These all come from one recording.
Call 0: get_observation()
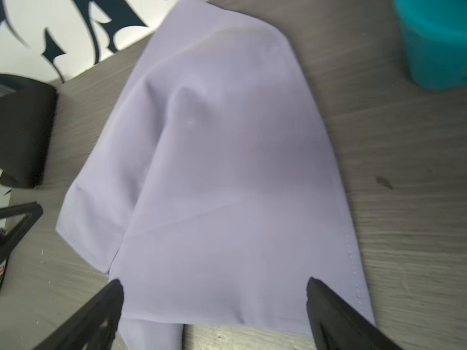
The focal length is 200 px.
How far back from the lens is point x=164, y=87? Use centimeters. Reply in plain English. Point x=164, y=87 is at a depth of 24.7 centimeters.
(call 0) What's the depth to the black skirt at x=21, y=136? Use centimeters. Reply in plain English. The black skirt at x=21, y=136 sits 40.8 centimeters from the camera.
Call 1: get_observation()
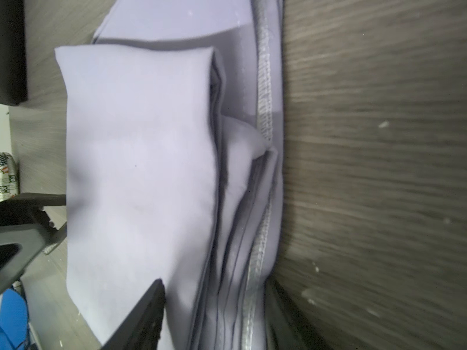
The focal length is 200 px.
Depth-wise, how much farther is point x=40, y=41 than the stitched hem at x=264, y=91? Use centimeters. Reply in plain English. Compared with the stitched hem at x=264, y=91, point x=40, y=41 is farther from the lens by 17.5 centimeters.
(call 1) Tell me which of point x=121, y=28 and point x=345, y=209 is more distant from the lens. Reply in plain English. Measured from the camera, the farther of point x=121, y=28 and point x=345, y=209 is point x=121, y=28.
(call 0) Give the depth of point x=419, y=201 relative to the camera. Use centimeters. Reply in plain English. In camera coordinates, point x=419, y=201 has a depth of 15.6 centimeters.
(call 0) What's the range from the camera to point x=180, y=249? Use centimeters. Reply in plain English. Relative to the camera, point x=180, y=249 sits at a depth of 22.5 centimeters.
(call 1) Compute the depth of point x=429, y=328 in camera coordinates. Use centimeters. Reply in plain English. From where the picture was taken, point x=429, y=328 is about 7.0 centimeters away.
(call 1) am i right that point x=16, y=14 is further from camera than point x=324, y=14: Yes
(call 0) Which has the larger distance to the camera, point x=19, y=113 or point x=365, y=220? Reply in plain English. In terms of distance to the camera, between point x=19, y=113 and point x=365, y=220 the larger belongs to point x=19, y=113.
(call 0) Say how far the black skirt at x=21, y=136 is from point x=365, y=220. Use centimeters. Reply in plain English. The 3D distance between the black skirt at x=21, y=136 and point x=365, y=220 comes to 65.1 centimeters.
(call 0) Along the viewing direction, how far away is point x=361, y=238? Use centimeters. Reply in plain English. As far as I can tell, point x=361, y=238 is 16.6 centimeters from the camera.
